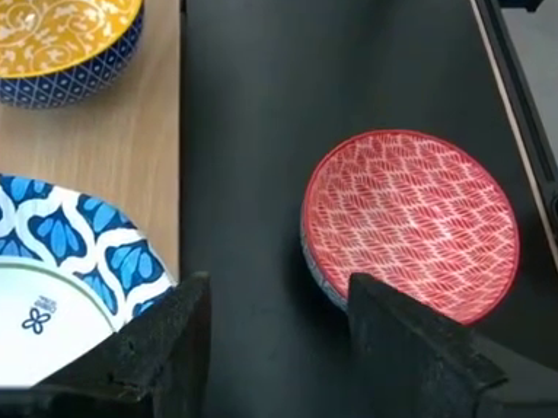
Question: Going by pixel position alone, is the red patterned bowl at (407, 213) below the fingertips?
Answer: No.

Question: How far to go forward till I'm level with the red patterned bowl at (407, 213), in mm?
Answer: 197 mm along the approach axis.

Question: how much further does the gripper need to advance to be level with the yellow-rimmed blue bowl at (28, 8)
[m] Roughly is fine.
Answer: Close to 0.23 m.

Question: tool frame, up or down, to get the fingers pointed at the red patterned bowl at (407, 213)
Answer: To aim directly at the red patterned bowl at (407, 213), the end effector must shift, in its own frame, down.

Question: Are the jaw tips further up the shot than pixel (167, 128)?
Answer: No.

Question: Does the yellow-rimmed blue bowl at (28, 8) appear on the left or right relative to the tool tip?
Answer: Easy: left.

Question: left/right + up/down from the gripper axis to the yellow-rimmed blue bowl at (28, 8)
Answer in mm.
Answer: It's 144 mm left and 75 mm up in the gripper's frame.

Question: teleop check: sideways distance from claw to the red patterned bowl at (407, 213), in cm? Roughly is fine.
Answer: Should be 10 cm right.

